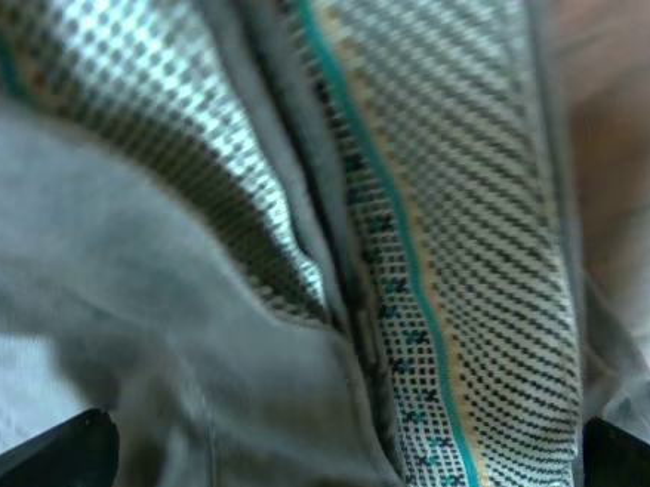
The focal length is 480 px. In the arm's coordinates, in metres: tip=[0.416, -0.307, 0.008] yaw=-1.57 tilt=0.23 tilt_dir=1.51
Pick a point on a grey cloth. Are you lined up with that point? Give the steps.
Grey cloth: at (65, 302)
Going straight down, the gripper lands at: (347, 427)
Error right in the image ≈ -0.064 m
Error up in the image ≈ 0.019 m
Image right, in the arm's axes = (cos(yaw), sin(yaw)) = (cos(-1.57), sin(-1.57)) = (0.001, -1.000)
Image up, in the arm's axes = (-sin(yaw), cos(yaw)) = (1.000, 0.001)
Move = error right · image right + error up · image up = -0.064 · (0.001, -1.000) + 0.019 · (1.000, 0.001) = (0.019, 0.064) m
Target = tip + move = (0.416, -0.307) + (0.019, 0.064) = (0.435, -0.243) m
Distance to move = √(0.019² + 0.064²) = 0.067 m
Lined up (within 0.02 m)? 0.067 ≥ 0.02, so no
